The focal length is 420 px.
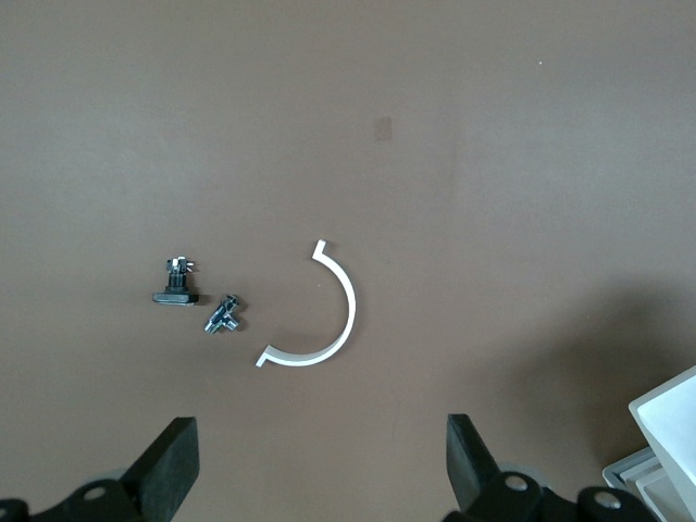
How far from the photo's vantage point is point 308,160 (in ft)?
1.829

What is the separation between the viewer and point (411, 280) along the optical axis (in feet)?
1.877

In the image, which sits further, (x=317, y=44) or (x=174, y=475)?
(x=317, y=44)

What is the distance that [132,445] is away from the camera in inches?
24.29

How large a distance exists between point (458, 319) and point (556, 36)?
0.382m

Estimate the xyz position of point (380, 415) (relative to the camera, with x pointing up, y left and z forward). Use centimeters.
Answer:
(-21.4, -4.1, 59.8)

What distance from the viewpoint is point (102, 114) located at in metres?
0.561

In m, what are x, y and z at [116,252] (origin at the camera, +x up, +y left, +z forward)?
(0.018, 0.327, 0.584)

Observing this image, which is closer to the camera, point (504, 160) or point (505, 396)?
point (504, 160)

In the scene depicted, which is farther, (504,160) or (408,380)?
(408,380)

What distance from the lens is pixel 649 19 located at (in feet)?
1.699

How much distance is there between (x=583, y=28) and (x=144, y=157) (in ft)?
1.941

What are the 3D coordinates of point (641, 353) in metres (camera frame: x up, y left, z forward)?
(-0.121, -0.396, 0.571)

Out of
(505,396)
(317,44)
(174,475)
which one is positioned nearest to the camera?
(174,475)

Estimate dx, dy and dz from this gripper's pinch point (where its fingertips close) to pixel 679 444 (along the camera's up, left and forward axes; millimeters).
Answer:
(-93, -295, 199)

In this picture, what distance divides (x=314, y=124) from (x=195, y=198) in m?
0.190

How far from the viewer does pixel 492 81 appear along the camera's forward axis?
535 mm

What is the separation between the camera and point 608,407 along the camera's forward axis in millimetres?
582

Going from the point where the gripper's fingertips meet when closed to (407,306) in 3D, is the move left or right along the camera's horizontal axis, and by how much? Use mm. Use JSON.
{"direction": "right", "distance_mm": 87}

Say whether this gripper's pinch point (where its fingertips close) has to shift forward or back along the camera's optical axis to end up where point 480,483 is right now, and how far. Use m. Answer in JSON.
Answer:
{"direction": "back", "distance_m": 0.051}

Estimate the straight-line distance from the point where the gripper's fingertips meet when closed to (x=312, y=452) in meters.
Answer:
0.494

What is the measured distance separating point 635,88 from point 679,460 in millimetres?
434

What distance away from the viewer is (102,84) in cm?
55.6

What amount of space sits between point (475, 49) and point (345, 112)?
0.600ft

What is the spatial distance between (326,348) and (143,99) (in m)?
0.416

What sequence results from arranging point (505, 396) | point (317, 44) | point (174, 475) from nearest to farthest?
point (174, 475)
point (317, 44)
point (505, 396)

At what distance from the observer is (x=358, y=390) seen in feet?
1.951
